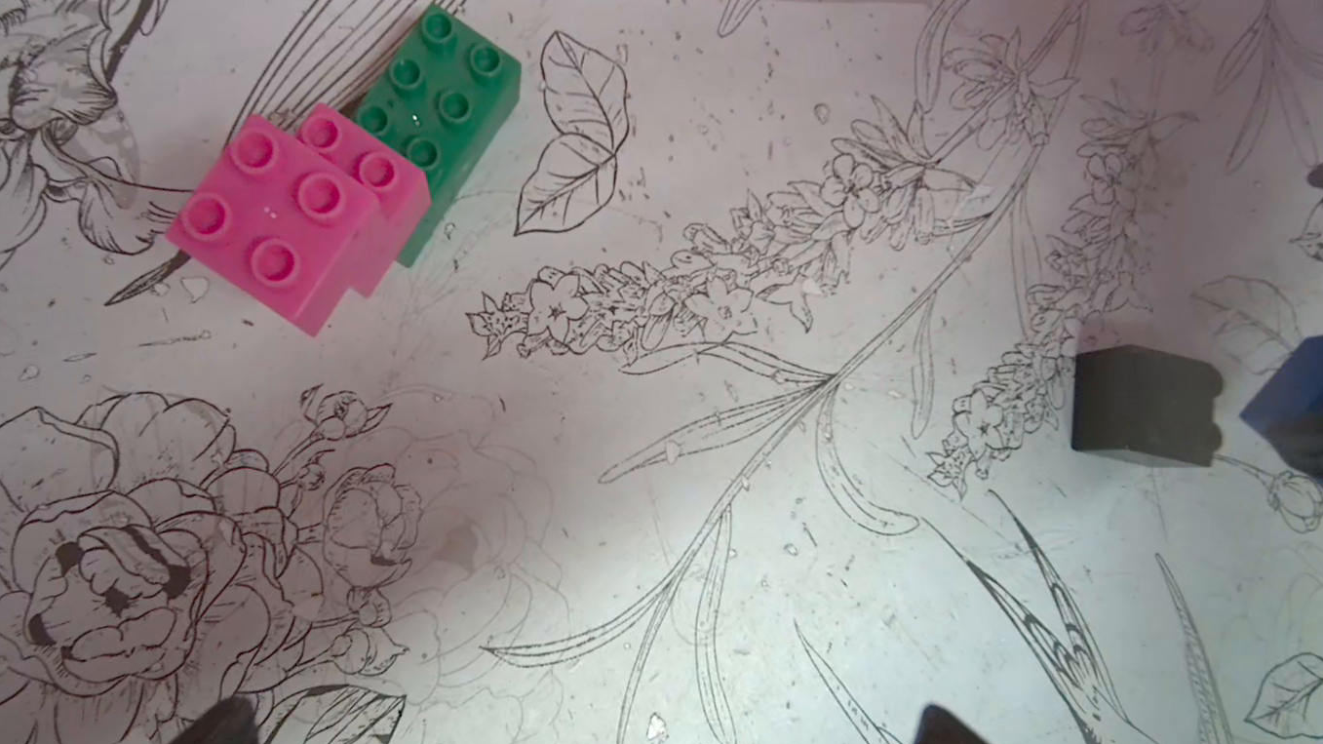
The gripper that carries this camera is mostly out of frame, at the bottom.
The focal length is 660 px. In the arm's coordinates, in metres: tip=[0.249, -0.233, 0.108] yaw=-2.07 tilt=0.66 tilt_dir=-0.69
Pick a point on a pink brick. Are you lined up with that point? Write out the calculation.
Pink brick: at (352, 140)
Spot straight below the gripper: (537, 617)
Gap right in the image ≈ -0.050 m
Gap up in the image ≈ 0.114 m
Image right, in the arm's axes = (cos(yaw), sin(yaw)) = (cos(-2.07), sin(-2.07)) = (-0.479, -0.878)
Image up, in the arm's axes = (-sin(yaw), cos(yaw)) = (0.878, -0.479)
Move = gap right · image right + gap up · image up = -0.050 · (-0.479, -0.878) + 0.114 · (0.878, -0.479) = (0.124, -0.011) m
New position = tip + move = (0.249, -0.233) + (0.124, -0.011) = (0.373, -0.244) m
Length of the move = √(0.124² + (-0.011)²) = 0.124 m
Lined up (within 0.02 m)? 0.124 ≥ 0.02, so no
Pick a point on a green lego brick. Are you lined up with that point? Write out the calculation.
Green lego brick: at (436, 107)
Spot straight below the gripper: (537, 617)
Gap right in the image ≈ -0.032 m
Gap up in the image ≈ 0.135 m
Image right, in the arm's axes = (cos(yaw), sin(yaw)) = (cos(-2.07), sin(-2.07)) = (-0.479, -0.878)
Image up, in the arm's axes = (-sin(yaw), cos(yaw)) = (0.878, -0.479)
Move = gap right · image right + gap up · image up = -0.032 · (-0.479, -0.878) + 0.135 · (0.878, -0.479) = (0.134, -0.037) m
New position = tip + move = (0.249, -0.233) + (0.134, -0.037) = (0.383, -0.270) m
Length of the move = √(0.134² + (-0.037)²) = 0.139 m
Lined up (within 0.02 m)? 0.139 ≥ 0.02, so no
